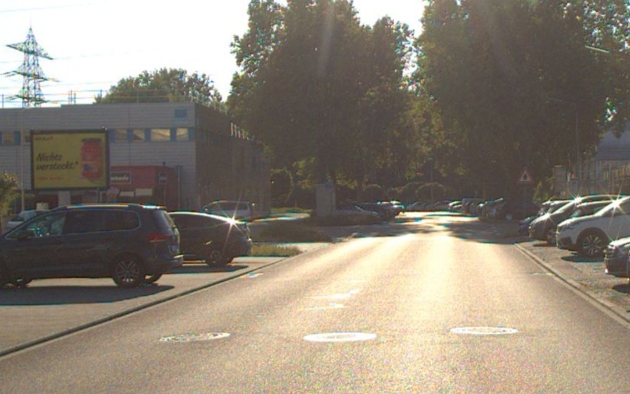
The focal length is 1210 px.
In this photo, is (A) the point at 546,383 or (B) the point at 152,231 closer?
(A) the point at 546,383

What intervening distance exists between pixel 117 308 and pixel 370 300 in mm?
4193

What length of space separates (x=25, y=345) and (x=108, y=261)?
10203 mm

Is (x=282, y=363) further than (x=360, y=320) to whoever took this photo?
No

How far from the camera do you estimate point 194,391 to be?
1064 centimetres

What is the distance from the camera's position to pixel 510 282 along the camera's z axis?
25097mm

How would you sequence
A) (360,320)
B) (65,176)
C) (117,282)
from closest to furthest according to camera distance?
1. (360,320)
2. (117,282)
3. (65,176)

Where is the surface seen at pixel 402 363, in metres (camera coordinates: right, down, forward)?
(0.86, 1.56, 11.84)

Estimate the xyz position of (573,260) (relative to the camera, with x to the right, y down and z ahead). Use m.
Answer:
(7.15, 1.70, 32.95)

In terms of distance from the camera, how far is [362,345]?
44.0 feet

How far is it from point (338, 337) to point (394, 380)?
153 inches

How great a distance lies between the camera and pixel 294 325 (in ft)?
53.8

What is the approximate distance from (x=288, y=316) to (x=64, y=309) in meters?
4.61

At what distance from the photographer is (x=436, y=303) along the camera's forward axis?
19.5m

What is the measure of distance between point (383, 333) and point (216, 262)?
63.4 feet

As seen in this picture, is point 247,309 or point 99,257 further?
point 99,257

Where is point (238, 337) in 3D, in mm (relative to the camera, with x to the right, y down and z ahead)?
(-927, 1637, 15006)

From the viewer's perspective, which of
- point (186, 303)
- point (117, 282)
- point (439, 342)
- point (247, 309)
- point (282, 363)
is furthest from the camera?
point (117, 282)

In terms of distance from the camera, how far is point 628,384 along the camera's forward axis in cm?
1029

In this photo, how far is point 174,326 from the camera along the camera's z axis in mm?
17362

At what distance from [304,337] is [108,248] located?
1169 cm

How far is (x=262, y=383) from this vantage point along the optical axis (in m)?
10.7

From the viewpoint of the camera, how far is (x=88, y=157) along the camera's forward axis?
62327 millimetres
